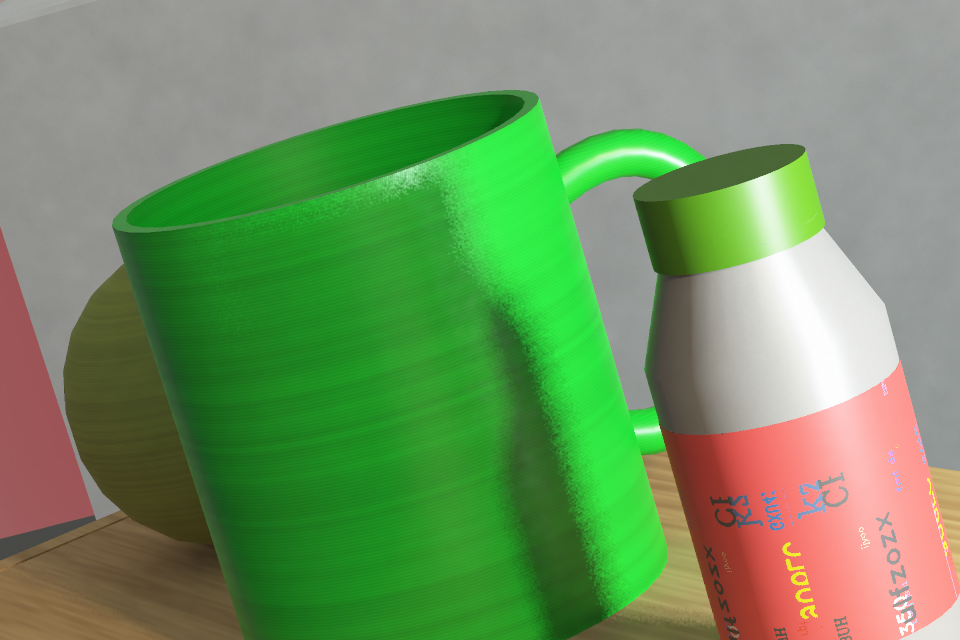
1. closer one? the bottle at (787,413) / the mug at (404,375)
The bottle is nearer the lens.
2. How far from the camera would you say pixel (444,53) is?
Somewhere near 1939mm.
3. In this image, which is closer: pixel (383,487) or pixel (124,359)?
pixel (383,487)
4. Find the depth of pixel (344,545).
606mm.
